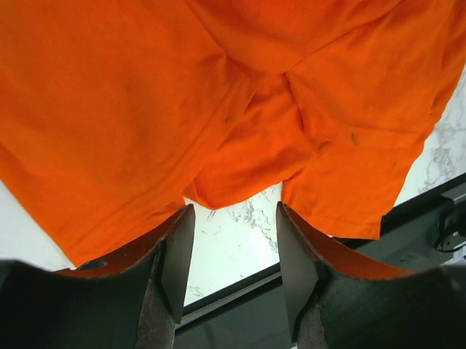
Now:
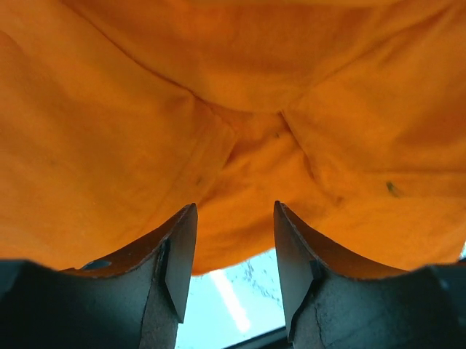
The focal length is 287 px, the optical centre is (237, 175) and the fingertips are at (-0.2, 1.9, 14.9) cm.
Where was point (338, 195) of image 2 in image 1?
[319, 144]
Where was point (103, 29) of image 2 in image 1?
out of view
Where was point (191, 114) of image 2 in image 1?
[224, 68]
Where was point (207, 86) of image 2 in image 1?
[237, 47]
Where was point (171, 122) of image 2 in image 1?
[210, 71]
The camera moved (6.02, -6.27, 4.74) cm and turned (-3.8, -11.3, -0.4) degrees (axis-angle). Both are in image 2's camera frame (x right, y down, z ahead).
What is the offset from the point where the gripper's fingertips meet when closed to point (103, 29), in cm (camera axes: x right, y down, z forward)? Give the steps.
Match in image 1: out of view, so can't triangulate
Depth ~ 13.2 cm
Right of the camera ~ -6.3 cm
Down from the camera ~ -6.8 cm
From the fingertips = (right, down, depth) - fingertips = (-6.3, -6.8, 13.2) - (-0.2, 1.9, 14.9) = (-6.1, -8.7, -1.7) cm
Between the fingers? no
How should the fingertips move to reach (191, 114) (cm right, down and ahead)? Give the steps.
Match in image 1: (224, 68)
Lens distortion: small
Without the rotation = (224, 68) rotated by (3.8, 11.3, 0.4) degrees = (282, 44)
Disparity in x = 282 - 191 = 91 px
Pixels from centre = 282 - 237 = 45 px
Depth = (focal length * move right - pixels from centre * move ahead) / disparity = (287 * 6.02 - 45 * 4.74) / 91 = (1727.74 - 213.3) / 91 = 1514.44 / 91 = 16.6 cm
Right of the camera = (x - centre x) * depth / focal length = (191 - 237) * 16.6 / 287 = -2.7 cm
Down from the camera = (y - centre y) * depth / focal length = (114 - 175) * 16.6 / 287 = -3.5 cm
From the fingertips = (right, down, depth) - fingertips = (-2.7, -3.5, 16.6) - (-0.2, 1.9, 14.9) = (-2.5, -5.4, 1.7) cm
Between the fingers? no
